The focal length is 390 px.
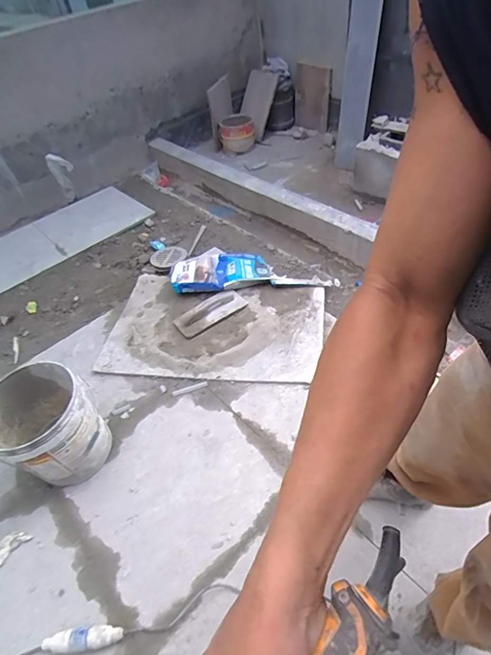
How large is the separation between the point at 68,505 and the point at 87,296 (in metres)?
1.017

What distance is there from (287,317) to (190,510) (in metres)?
0.818

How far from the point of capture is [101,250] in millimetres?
2157

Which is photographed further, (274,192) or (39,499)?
(274,192)

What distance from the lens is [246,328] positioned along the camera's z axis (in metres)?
1.606

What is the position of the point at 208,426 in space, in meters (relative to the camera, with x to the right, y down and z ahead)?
(-0.127, 0.338, 1.348)

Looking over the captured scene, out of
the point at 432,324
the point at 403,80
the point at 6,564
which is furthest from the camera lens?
the point at 403,80

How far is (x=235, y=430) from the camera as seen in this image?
52.18 inches

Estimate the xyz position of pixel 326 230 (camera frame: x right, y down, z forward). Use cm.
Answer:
(43.3, -52.4, 212.3)

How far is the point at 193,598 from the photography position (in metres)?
0.992

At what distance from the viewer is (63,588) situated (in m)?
1.047

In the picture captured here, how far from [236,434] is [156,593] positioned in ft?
1.589

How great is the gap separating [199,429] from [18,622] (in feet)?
2.217

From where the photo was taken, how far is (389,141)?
2.360 m

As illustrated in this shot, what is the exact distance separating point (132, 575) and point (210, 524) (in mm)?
236

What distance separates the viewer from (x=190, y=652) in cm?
91.9

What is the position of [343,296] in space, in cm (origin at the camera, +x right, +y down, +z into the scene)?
(44.3, -14.1, 177.5)

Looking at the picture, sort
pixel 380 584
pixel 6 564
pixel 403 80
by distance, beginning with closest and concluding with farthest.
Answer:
pixel 380 584, pixel 6 564, pixel 403 80

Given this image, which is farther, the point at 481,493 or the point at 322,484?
the point at 481,493

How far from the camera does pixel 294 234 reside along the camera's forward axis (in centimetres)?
238.7

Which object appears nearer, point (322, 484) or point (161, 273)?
point (322, 484)

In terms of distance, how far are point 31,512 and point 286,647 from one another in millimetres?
1239

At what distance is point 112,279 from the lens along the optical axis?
6.523 feet
